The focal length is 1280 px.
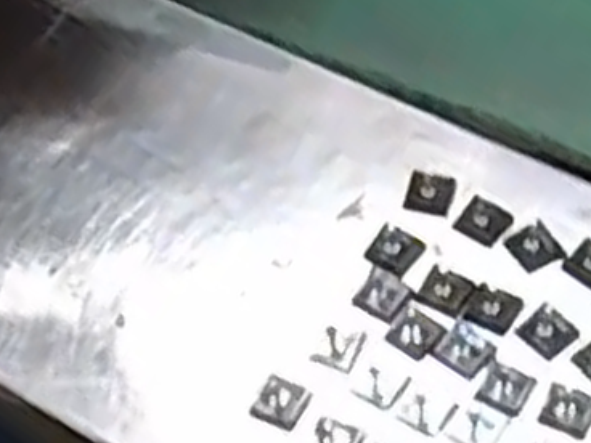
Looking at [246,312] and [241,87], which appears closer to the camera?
[246,312]

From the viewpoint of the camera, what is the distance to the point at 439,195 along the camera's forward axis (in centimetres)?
52.3

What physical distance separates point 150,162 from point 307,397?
5.51 inches

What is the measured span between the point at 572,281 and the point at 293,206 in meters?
0.119

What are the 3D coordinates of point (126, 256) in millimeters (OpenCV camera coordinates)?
(-69, 14, 527)

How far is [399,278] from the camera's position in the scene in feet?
1.643

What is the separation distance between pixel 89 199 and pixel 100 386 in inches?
3.59

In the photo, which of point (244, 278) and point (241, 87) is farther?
point (241, 87)

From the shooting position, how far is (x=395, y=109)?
0.553 m

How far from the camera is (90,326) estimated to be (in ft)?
1.670

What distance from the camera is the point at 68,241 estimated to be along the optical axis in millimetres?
535

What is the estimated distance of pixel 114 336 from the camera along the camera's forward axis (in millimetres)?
504

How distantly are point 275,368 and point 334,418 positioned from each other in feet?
0.100

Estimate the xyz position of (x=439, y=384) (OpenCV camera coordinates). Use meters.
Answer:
(0.053, 0.061, 0.471)

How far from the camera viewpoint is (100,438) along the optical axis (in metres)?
0.479

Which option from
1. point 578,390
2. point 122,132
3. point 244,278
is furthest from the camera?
point 122,132

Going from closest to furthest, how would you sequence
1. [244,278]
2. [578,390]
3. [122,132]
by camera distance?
[578,390] < [244,278] < [122,132]

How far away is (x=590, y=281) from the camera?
1.615 ft

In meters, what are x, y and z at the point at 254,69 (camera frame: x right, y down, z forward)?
(-0.018, -0.069, 0.579)

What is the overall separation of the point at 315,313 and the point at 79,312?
3.77 inches

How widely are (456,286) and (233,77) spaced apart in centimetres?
15.3

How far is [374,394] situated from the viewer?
0.470 metres
